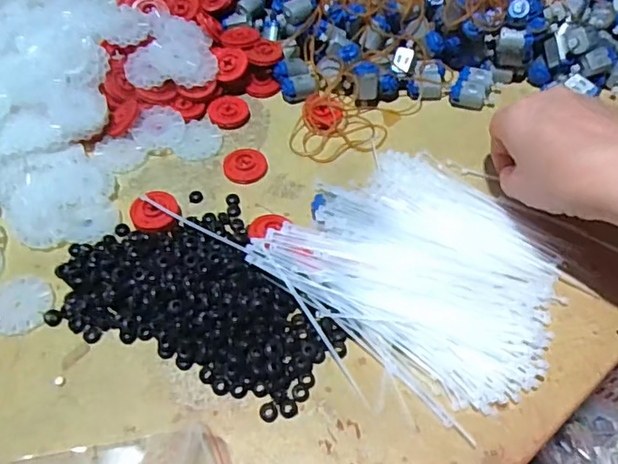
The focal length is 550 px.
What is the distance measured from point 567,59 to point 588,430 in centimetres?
76.0

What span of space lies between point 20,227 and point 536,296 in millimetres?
340

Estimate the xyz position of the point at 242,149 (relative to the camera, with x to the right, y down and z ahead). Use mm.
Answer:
(-51, -63, 414)

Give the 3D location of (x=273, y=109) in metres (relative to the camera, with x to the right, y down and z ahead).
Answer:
(-0.030, -0.102, 0.453)

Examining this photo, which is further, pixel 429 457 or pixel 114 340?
pixel 114 340

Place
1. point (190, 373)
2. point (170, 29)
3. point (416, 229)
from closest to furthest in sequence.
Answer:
point (190, 373), point (416, 229), point (170, 29)

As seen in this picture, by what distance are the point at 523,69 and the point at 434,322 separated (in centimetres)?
25.9

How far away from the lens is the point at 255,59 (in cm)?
45.4

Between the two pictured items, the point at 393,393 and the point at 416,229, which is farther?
the point at 416,229

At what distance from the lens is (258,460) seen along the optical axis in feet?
0.945

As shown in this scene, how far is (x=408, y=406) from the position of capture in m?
0.302

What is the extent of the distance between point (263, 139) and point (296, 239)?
117mm

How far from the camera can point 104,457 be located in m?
0.289

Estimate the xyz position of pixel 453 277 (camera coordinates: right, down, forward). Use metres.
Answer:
(0.090, 0.029, 0.342)

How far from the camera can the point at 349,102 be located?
0.458m

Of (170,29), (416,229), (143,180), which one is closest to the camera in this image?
(416,229)

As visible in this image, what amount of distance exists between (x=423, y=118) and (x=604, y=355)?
0.224 m

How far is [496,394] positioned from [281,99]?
28.7 centimetres

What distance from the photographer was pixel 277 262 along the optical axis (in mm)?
337

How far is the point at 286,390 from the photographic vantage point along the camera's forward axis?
305mm

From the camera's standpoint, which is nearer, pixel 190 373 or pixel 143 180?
pixel 190 373

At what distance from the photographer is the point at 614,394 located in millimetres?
939

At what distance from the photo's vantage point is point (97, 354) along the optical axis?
32.4cm
